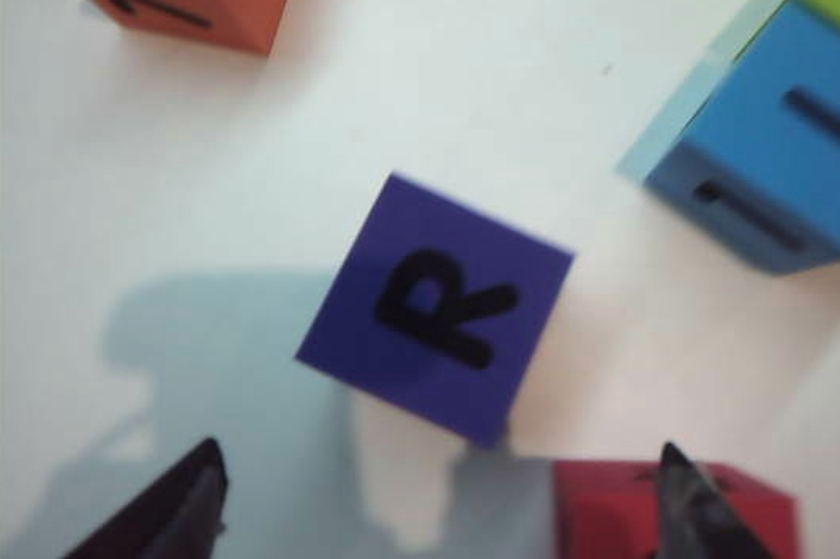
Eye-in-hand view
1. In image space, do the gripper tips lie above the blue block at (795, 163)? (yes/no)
No.
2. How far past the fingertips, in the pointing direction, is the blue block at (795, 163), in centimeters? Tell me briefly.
The approach-axis offset between the TCP and the blue block at (795, 163) is 9.8 cm.
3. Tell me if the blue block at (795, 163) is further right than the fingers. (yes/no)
yes
